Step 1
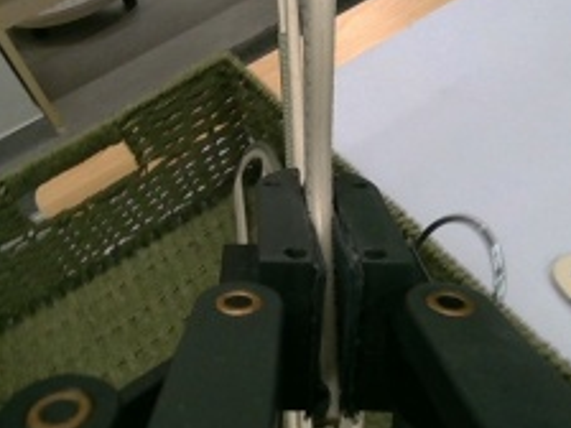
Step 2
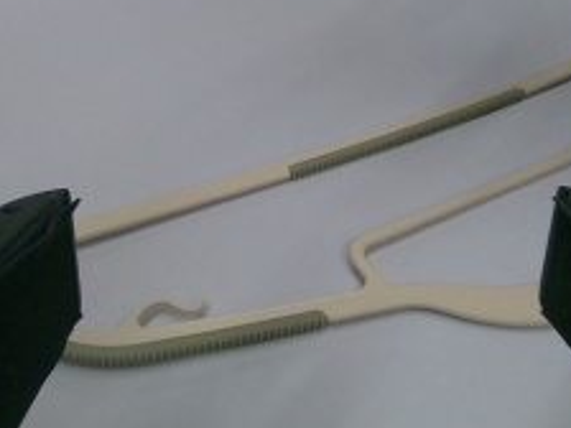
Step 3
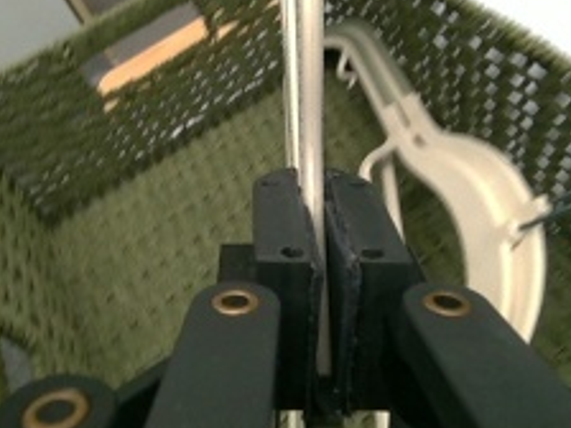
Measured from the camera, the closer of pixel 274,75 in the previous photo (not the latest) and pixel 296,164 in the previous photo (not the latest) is pixel 296,164 in the previous photo (not the latest).
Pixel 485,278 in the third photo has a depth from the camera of 21.6 cm.
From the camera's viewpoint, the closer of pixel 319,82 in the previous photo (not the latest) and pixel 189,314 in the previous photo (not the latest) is pixel 189,314 in the previous photo (not the latest).
